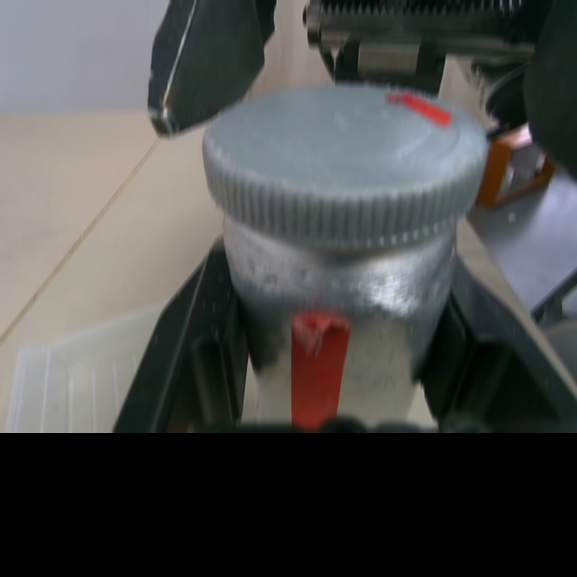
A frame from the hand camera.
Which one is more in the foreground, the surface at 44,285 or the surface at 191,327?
The surface at 191,327
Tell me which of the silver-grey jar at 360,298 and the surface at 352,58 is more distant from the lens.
The surface at 352,58
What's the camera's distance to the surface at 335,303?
56 mm
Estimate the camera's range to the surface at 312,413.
72 mm
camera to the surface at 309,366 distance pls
63 mm
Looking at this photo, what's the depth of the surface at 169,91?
61 mm
